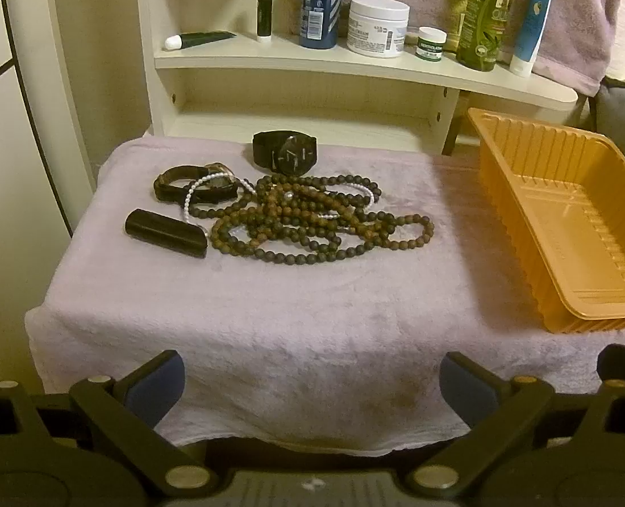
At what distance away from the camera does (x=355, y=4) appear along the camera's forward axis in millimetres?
371

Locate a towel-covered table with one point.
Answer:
[295, 324]

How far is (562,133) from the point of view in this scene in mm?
408

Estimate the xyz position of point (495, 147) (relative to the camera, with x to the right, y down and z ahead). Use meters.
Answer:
(0.164, -0.095, 0.350)

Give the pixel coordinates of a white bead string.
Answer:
(195, 185)

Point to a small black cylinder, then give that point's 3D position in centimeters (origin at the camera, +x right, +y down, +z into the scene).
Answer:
(165,232), at (-11.3, -1.6, 31.5)

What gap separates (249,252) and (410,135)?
0.271 m

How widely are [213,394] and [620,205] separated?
452 mm

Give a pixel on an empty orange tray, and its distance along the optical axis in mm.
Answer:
[601, 239], 379 mm

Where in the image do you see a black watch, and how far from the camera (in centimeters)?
(286, 154), 38.3 centimeters

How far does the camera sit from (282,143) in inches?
15.11

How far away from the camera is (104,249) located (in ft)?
1.030

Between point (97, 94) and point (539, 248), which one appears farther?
point (97, 94)

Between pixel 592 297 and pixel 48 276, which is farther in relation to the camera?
pixel 48 276

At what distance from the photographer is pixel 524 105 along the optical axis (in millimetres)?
477

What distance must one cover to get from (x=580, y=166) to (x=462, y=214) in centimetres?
19.8

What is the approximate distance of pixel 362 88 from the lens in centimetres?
49.4

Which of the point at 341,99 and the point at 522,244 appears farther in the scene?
the point at 341,99

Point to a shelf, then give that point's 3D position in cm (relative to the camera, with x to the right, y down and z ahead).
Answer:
(363,63), at (5.0, -18.6, 38.6)

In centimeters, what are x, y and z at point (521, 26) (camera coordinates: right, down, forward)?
(24.0, -26.1, 39.7)

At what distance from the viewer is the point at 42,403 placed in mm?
78

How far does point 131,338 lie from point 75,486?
0.798 ft

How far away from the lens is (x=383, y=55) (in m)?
0.396
